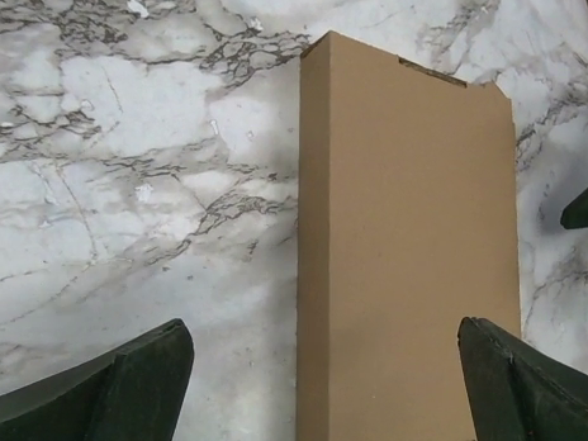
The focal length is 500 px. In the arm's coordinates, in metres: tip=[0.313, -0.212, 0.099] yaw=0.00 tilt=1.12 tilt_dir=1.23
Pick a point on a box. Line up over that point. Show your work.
Box: at (408, 179)
Where the gripper would land: (221, 332)
Offset right in the picture ≈ 0.080 m
Offset up in the picture ≈ 0.075 m
Picture right, in the arm's axes = (cos(yaw), sin(yaw)) = (cos(0.00), sin(0.00)) = (1.000, 0.000)
Picture up, in the arm's axes = (-sin(yaw), cos(yaw)) = (0.000, 1.000)
Move = offset right × picture right + offset up × picture up = 0.080 × (1.000, 0.000) + 0.075 × (0.000, 1.000) = (0.080, 0.075) m
Target = tip + move = (0.313, -0.212) + (0.080, 0.075) = (0.393, -0.137) m
Length of the move = √(0.080² + 0.075²) = 0.110 m
Lined up already (within 0.02 m)? 0.110 ≥ 0.02, so no
